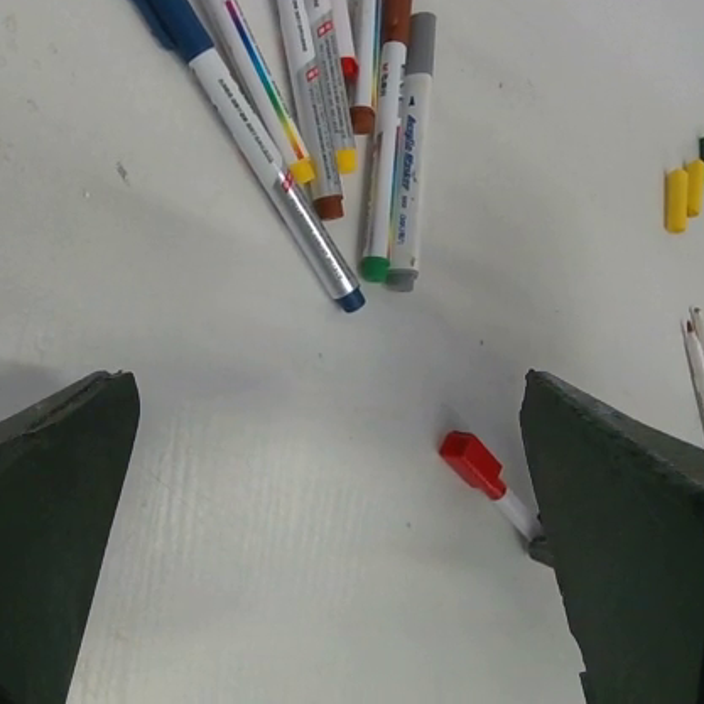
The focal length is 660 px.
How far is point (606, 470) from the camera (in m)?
0.102
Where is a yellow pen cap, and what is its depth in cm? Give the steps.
Pixel: (674, 179)
Edges: (676, 169), (676, 232)
Span in the image = 232 - 169 = 63 px
Real span ≈ 4.3 cm
Depth = focal length · real span / span in the image = 660 · 4.3 / 63 = 45.0 cm
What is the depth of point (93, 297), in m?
0.184
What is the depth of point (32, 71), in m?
0.181
